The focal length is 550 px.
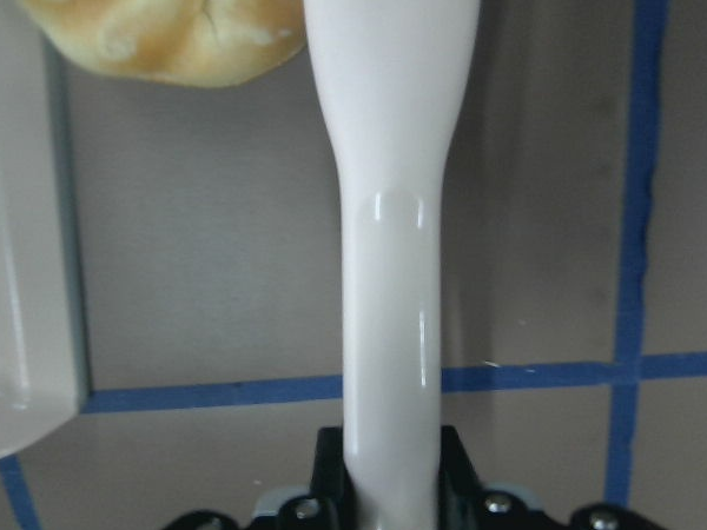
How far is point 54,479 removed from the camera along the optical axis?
217 millimetres

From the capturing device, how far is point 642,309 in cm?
18.9

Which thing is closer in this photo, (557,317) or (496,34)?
(496,34)

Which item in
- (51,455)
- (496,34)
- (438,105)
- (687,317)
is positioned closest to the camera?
(438,105)

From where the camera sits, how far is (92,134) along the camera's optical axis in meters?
0.172

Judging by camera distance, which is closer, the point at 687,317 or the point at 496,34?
the point at 496,34

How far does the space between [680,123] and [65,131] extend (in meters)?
0.191

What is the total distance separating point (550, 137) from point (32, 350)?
0.191 meters

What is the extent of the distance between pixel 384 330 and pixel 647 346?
0.391 ft

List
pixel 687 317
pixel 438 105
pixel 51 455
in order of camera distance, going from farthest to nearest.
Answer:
pixel 51 455 > pixel 687 317 > pixel 438 105

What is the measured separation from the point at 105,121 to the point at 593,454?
0.209 meters

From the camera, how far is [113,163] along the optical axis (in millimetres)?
175

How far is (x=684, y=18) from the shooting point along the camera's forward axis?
15.9 cm

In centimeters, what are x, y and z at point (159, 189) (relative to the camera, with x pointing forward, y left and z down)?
(17.8, 6.3, -2.5)

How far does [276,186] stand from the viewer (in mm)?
177

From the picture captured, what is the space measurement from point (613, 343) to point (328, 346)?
0.100 metres

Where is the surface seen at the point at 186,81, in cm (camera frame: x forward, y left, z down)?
(15.6, 4.8, -5.2)

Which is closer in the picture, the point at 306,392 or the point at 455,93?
the point at 455,93

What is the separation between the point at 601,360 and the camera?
0.195m

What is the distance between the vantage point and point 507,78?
165mm

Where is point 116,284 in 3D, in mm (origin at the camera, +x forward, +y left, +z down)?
(189, 82, 7)

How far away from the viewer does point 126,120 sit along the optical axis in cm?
17.1

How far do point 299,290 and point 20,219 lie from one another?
0.095 meters
